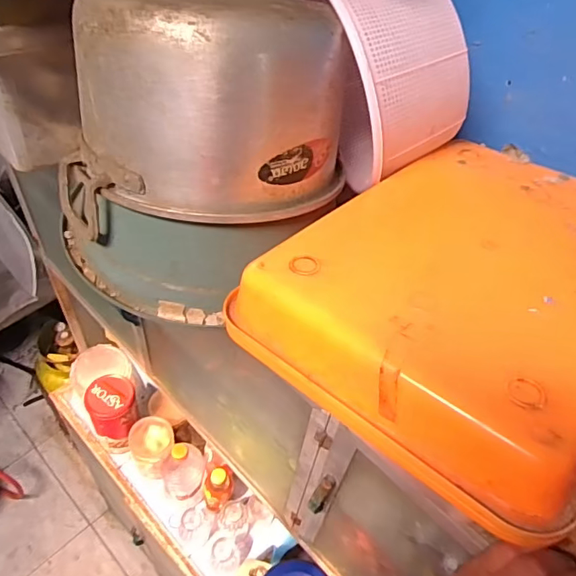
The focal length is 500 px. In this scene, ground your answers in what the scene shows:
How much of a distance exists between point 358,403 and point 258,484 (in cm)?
43.3

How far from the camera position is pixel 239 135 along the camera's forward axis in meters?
0.377

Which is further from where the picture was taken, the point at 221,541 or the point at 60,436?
the point at 60,436

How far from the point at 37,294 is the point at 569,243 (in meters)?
1.664

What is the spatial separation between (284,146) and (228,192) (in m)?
0.057

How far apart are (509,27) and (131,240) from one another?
40.5cm

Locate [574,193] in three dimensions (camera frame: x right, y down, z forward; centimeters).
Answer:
(25.8, -8.5, 45.2)

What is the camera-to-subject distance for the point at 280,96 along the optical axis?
375 mm

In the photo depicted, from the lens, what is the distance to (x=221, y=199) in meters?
0.394

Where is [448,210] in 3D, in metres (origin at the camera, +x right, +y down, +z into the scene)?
(0.141, -0.068, 0.438)

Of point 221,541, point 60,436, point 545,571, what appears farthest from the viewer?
point 60,436

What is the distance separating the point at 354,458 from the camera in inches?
17.50

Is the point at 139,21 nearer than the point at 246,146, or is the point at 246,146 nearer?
the point at 139,21

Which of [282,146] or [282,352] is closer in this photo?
[282,352]

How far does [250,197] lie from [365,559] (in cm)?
40.7

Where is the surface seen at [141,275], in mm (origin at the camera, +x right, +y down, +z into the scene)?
(-129, -11, 443)

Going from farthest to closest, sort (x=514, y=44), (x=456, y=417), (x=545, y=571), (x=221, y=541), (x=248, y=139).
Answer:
(x=221, y=541)
(x=514, y=44)
(x=248, y=139)
(x=545, y=571)
(x=456, y=417)

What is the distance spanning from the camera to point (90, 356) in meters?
1.191

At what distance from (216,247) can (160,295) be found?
2.82 inches

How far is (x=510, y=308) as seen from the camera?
0.338 m

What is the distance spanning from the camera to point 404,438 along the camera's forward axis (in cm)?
30.4

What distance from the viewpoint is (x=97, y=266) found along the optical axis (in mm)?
465

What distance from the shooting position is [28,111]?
20.16 inches
